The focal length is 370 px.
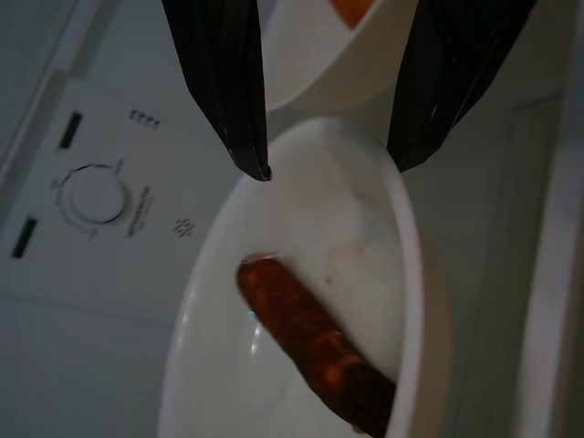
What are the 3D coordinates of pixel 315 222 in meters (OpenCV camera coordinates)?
(0.010, 0.003, 0.158)

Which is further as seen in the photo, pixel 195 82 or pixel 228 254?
pixel 228 254

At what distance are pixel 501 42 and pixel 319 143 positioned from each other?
75 mm

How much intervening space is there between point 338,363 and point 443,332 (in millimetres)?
62

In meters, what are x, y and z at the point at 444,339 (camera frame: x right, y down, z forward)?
(0.032, 0.026, 0.076)

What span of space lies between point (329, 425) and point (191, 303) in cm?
8.6

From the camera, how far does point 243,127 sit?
0.07m

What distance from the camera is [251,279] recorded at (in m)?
0.16

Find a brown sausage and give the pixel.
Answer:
[310, 341]

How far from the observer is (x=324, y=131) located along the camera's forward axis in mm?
126

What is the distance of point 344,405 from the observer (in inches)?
4.99

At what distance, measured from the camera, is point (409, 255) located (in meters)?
0.07

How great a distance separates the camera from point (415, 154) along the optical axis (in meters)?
0.08

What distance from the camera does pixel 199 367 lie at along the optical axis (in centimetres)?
17.4

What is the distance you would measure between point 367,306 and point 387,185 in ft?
0.19

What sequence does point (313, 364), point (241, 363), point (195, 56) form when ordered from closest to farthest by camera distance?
point (195, 56), point (313, 364), point (241, 363)

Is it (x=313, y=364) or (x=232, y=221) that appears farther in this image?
(x=232, y=221)

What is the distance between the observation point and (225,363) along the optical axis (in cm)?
17.4
